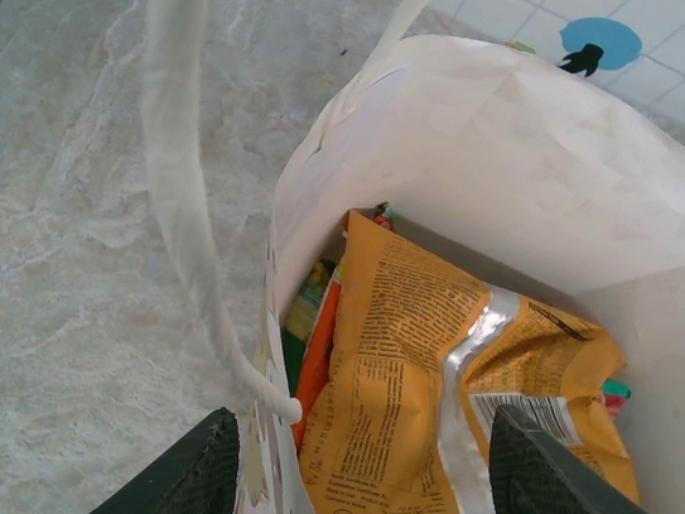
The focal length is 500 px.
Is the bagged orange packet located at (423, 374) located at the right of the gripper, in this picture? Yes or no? Yes
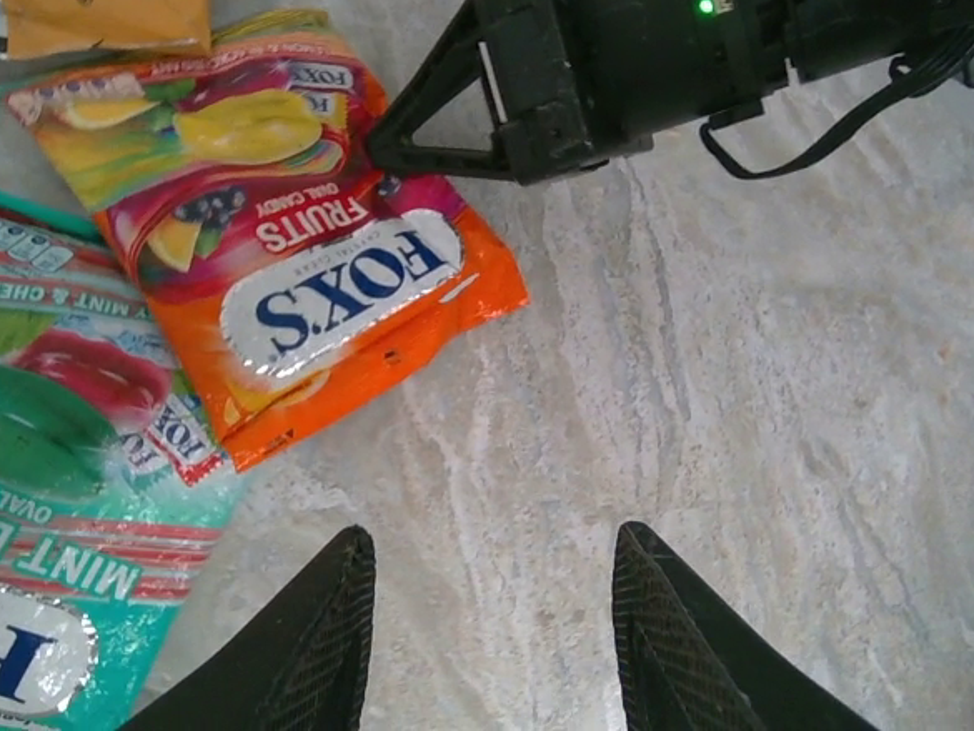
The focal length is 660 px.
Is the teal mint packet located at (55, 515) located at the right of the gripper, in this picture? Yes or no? No
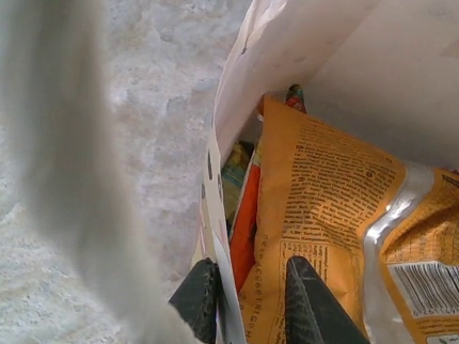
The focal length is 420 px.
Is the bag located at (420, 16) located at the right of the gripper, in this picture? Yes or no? Yes
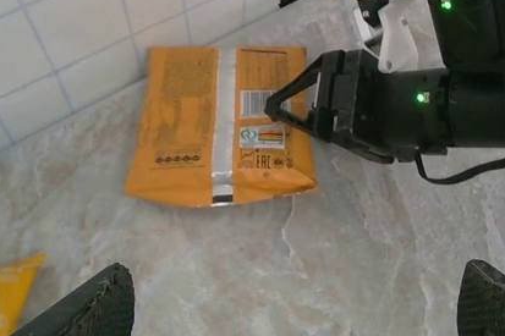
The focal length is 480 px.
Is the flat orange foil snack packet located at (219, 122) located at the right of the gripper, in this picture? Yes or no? No
